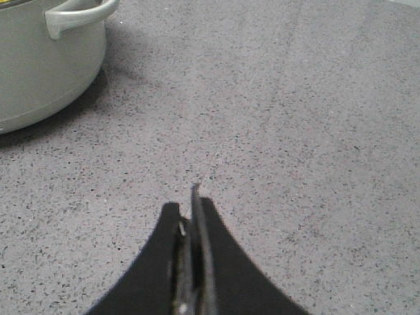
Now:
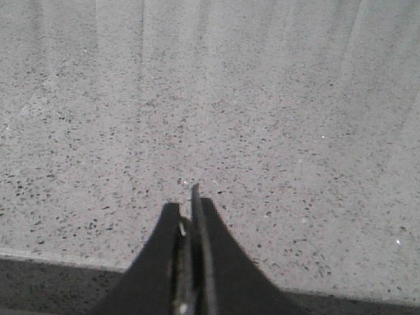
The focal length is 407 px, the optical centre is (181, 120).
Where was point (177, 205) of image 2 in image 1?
on the gripper
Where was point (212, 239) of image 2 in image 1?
on the gripper
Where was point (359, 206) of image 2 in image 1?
out of view
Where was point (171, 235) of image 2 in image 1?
on the gripper
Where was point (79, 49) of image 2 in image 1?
[232, 136]
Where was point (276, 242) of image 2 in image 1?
out of view
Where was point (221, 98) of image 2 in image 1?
[363, 239]
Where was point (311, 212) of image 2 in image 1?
out of view
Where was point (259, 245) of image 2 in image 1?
out of view
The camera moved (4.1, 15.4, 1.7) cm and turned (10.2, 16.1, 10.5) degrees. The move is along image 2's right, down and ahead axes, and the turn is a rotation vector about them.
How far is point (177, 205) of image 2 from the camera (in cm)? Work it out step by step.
Same point in image 1: it moves with the camera, so can't triangulate
Depth by eye ~ 10.7 cm
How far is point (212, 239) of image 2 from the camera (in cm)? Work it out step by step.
Same point in image 1: it moves with the camera, so can't triangulate
Depth by eye ~ 9.0 cm
